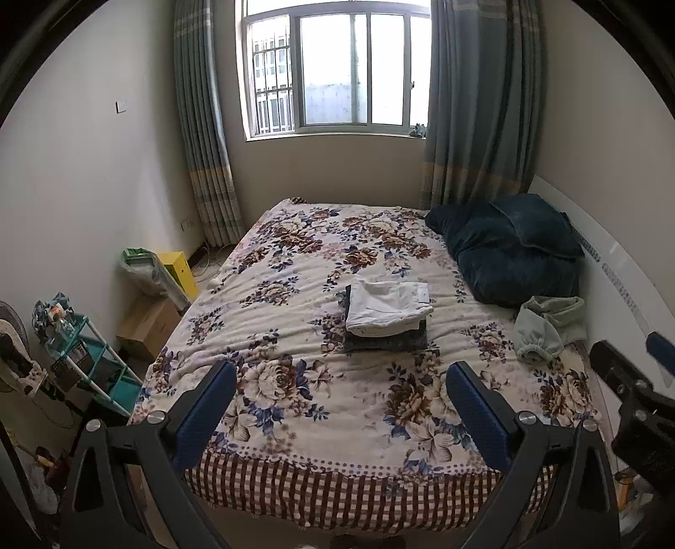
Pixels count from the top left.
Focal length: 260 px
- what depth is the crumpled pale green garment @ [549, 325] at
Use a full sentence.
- The crumpled pale green garment @ [549, 325] sits 0.81 m from the camera.
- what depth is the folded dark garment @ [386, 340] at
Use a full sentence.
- The folded dark garment @ [386, 340] sits 0.86 m from the camera.
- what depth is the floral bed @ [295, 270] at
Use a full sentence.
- The floral bed @ [295, 270] sits 1.24 m from the camera.
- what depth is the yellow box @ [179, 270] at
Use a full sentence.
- The yellow box @ [179, 270] sits 1.63 m from the camera.
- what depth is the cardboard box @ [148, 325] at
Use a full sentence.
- The cardboard box @ [148, 325] sits 1.30 m from the camera.
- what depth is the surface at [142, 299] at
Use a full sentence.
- The surface at [142, 299] sits 1.47 m from the camera.
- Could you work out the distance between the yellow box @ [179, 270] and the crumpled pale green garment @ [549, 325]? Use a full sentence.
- The direct distance between the yellow box @ [179, 270] and the crumpled pale green garment @ [549, 325] works out to 2.22 m.
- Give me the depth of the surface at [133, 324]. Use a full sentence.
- The camera is separated from the surface at [133, 324] by 1.30 m.
